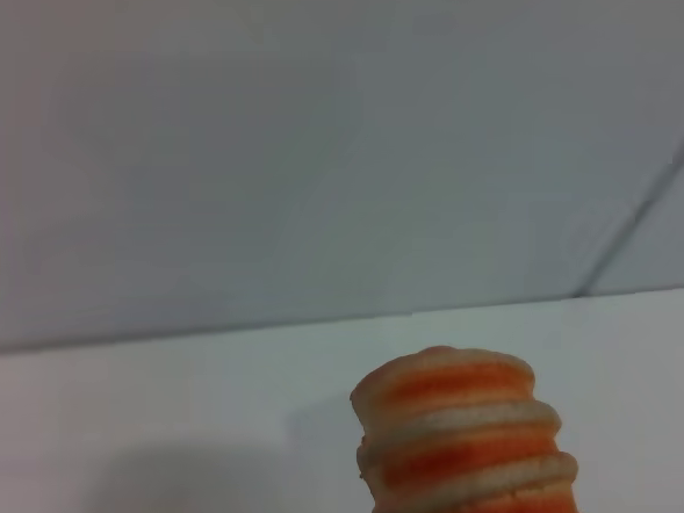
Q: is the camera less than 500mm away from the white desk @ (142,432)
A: yes
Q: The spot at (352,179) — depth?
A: 291mm
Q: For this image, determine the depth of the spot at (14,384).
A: 326mm
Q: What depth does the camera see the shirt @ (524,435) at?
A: no shirt visible
